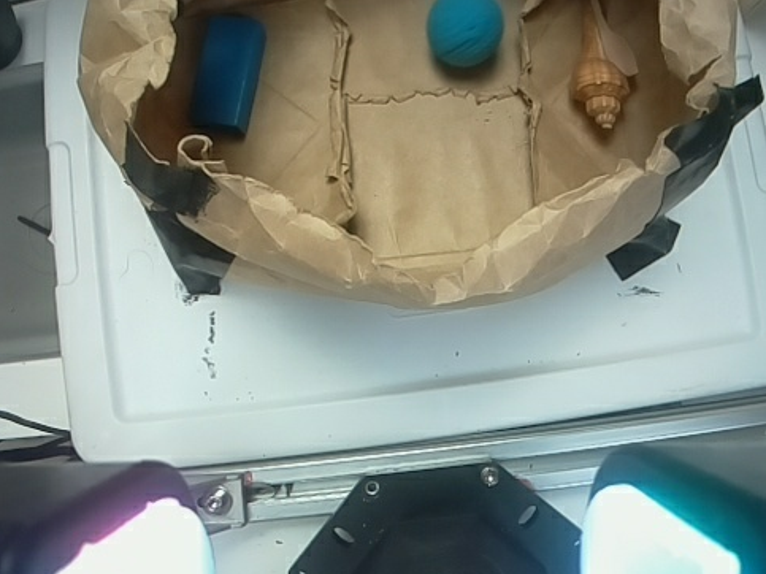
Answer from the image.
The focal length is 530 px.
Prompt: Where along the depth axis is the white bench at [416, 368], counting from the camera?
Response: 28.7cm

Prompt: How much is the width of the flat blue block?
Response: 3.4cm

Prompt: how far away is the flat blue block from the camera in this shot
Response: 28.7cm

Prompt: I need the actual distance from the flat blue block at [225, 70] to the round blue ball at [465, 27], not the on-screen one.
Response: 13.3cm

